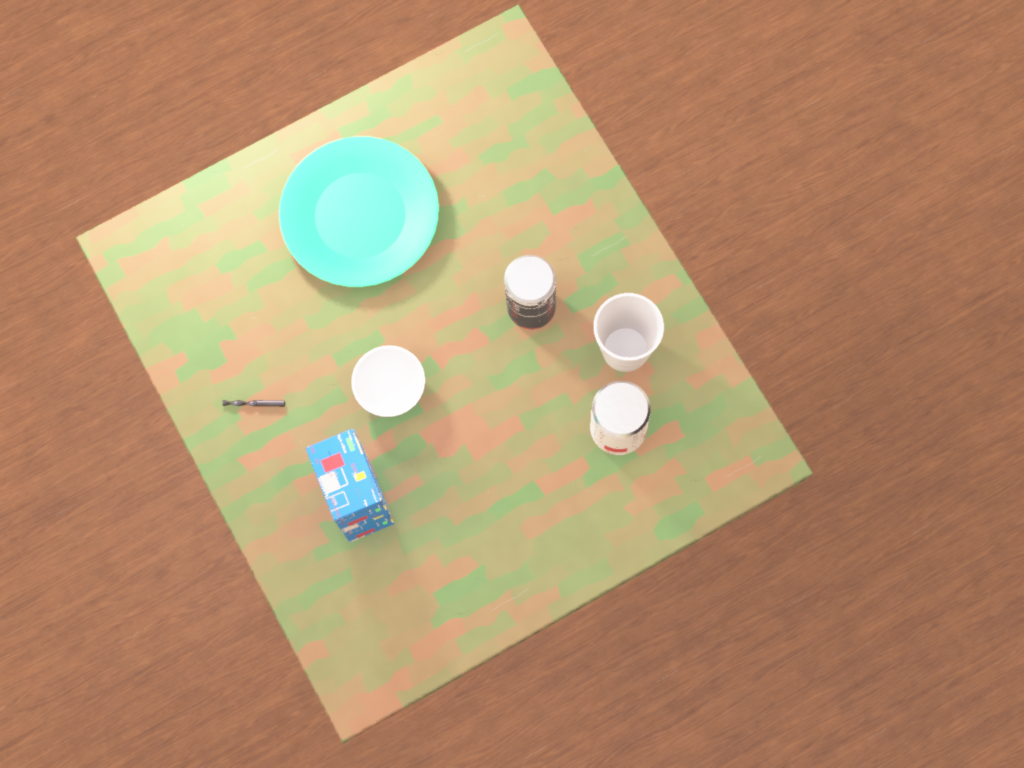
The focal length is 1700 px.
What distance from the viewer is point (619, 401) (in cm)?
214.9

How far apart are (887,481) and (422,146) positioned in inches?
48.93

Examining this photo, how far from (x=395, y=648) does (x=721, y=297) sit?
129.8 centimetres

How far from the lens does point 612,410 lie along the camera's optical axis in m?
2.146

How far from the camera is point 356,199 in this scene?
2.342m

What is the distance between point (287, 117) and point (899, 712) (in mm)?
1623

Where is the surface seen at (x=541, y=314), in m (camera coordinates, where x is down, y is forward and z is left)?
(-0.091, 2.232, -0.039)

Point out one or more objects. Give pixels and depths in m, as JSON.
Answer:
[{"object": "plate", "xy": [358, 211], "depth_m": 2.337}, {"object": "bowl", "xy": [388, 381], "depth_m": 2.274}]

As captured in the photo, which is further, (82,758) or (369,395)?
(82,758)

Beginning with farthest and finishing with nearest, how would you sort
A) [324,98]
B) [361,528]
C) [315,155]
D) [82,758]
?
[324,98], [82,758], [315,155], [361,528]

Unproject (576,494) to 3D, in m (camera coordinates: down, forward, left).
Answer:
(0.145, 2.232, -0.084)

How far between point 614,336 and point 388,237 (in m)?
0.338

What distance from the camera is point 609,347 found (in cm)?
227.8

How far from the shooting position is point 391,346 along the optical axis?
225.5 cm

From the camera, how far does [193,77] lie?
3395 millimetres

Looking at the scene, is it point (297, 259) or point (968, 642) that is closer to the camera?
point (297, 259)

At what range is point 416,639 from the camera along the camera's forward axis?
7.179ft

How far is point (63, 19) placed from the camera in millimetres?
3436
